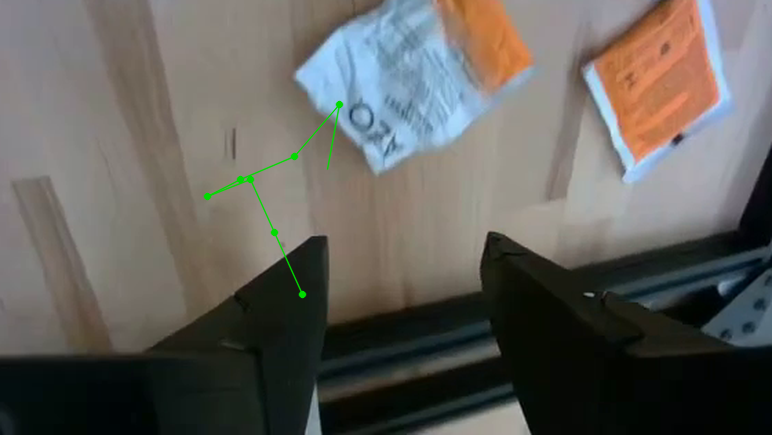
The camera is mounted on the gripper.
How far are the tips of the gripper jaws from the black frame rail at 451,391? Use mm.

Approximately 168 mm

